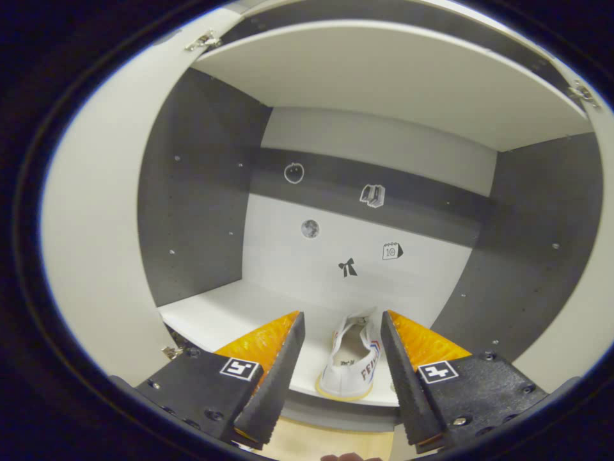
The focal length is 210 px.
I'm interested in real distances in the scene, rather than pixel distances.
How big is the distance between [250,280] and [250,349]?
1.430ft

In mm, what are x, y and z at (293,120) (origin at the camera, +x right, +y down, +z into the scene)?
(-39, -265, 381)

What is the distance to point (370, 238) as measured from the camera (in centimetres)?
37.8

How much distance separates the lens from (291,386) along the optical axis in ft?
0.606

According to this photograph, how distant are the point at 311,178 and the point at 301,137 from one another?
105 mm

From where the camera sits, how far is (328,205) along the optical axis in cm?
39.4

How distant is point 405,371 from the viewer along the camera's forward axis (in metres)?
0.064

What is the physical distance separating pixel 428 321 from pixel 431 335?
38.0cm

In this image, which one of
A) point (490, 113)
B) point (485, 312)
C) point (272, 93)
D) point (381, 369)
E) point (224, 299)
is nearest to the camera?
point (490, 113)

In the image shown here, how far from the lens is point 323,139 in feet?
1.210

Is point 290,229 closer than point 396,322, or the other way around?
point 396,322

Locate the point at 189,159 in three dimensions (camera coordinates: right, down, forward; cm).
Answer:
(-18.4, -12.0, 25.7)

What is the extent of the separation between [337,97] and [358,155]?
134 millimetres

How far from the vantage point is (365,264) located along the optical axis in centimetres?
39.2

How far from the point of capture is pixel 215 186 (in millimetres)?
336

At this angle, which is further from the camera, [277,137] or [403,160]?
[277,137]

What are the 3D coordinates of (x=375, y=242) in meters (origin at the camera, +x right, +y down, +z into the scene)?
(0.131, 0.026, 0.376)

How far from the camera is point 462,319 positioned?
0.249m

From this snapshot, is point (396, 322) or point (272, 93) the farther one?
point (272, 93)

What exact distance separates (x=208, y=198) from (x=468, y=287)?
50.2 cm

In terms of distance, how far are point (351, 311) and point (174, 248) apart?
1.281 ft

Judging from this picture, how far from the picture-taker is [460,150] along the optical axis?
275 mm

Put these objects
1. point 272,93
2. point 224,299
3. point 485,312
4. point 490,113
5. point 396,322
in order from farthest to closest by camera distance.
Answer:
point 224,299, point 272,93, point 485,312, point 490,113, point 396,322
